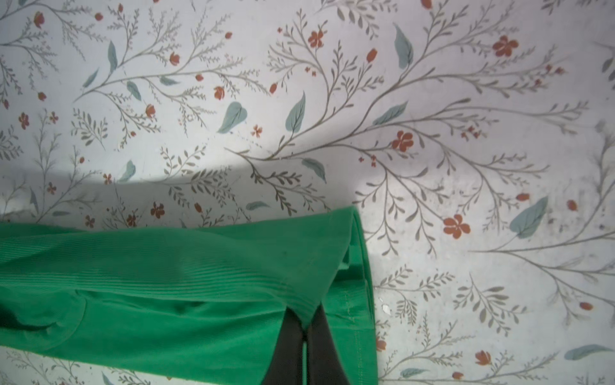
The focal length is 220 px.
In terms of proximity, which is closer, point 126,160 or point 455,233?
point 455,233

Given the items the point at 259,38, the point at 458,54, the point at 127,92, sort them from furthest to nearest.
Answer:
the point at 127,92, the point at 259,38, the point at 458,54

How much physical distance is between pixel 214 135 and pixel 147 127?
75 millimetres

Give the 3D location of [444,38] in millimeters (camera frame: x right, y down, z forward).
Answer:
(104, -104, 160)

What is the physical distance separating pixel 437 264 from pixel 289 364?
0.161m

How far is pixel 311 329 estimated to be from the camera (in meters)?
0.073

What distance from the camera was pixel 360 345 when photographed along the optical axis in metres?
0.184

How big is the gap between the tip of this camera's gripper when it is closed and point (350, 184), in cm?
11.0

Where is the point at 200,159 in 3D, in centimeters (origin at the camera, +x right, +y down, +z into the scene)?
(-10.2, -2.5, 20.8)

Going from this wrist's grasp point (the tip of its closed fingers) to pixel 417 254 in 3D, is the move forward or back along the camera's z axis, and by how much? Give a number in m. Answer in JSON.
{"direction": "forward", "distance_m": 0.083}

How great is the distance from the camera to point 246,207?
20.3 centimetres

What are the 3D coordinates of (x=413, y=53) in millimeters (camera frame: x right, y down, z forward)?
(83, -97, 165)

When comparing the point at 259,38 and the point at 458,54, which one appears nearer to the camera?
the point at 458,54

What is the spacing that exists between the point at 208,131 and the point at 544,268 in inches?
11.65

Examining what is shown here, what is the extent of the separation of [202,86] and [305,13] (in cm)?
11.0

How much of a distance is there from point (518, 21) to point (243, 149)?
8.91 inches

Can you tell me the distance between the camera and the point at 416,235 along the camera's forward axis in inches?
6.95

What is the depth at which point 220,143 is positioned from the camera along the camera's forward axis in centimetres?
20.3

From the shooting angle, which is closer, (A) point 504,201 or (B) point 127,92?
(A) point 504,201

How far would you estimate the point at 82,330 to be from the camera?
24.8 centimetres

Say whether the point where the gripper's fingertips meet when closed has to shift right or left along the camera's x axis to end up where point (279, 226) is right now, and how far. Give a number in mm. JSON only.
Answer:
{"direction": "left", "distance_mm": 22}

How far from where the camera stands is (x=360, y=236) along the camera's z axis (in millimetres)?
182

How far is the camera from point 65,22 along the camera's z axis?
0.736 feet

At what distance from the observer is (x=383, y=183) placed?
0.178 meters

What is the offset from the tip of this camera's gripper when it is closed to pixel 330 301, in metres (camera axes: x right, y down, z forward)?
(0.021, 0.034, 0.074)

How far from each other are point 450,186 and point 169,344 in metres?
0.300

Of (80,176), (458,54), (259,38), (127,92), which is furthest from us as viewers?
(80,176)
